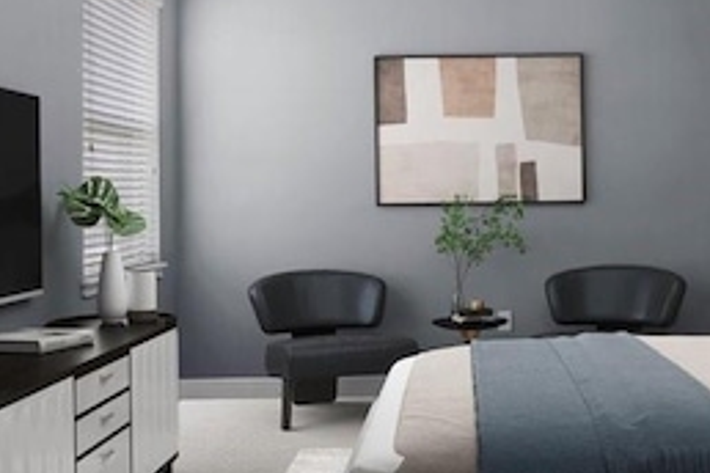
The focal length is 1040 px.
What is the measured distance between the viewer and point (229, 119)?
21.0ft

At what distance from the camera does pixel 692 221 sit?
616cm

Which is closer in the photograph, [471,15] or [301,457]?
[301,457]

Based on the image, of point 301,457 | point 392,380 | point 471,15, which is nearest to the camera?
point 392,380

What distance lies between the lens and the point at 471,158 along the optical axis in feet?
20.6

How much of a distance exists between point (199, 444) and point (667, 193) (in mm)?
3067

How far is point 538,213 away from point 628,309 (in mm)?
807

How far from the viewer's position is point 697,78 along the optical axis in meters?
6.13

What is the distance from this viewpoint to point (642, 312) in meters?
5.88

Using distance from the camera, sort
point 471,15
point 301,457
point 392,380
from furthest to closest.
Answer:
point 471,15, point 301,457, point 392,380

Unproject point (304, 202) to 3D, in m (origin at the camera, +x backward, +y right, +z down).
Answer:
(-6.39, -0.29, -0.21)

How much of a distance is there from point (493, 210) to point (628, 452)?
12.0ft

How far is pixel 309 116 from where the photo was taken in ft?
20.9

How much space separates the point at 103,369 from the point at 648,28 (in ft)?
13.1

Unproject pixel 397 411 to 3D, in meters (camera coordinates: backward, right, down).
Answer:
(-3.19, 0.14, 0.53)

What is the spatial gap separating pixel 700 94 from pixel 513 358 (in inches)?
121

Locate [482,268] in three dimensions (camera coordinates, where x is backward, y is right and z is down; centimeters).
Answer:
(-630, 79, 19)

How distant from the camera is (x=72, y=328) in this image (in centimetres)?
413

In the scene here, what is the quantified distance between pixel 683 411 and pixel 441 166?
11.8 feet

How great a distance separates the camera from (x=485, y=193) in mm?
6265

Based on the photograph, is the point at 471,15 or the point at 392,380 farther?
the point at 471,15

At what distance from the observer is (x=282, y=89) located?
20.9 ft
